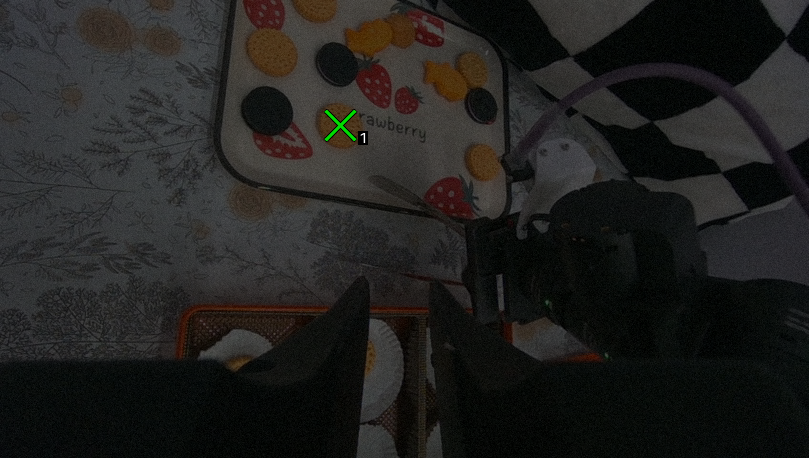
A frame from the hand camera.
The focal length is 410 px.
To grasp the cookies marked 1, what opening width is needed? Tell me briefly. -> About 5.0 cm across.
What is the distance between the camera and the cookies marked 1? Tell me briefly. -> Roughly 43.1 cm from the viewpoint.
